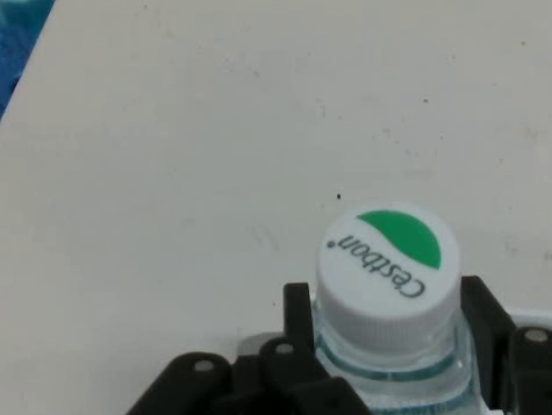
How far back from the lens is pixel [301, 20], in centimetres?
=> 48.3 cm
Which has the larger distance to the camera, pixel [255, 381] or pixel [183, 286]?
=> Pixel [183, 286]
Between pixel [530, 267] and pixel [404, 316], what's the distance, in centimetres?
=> 23.4 cm
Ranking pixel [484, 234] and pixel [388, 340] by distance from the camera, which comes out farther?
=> Pixel [484, 234]
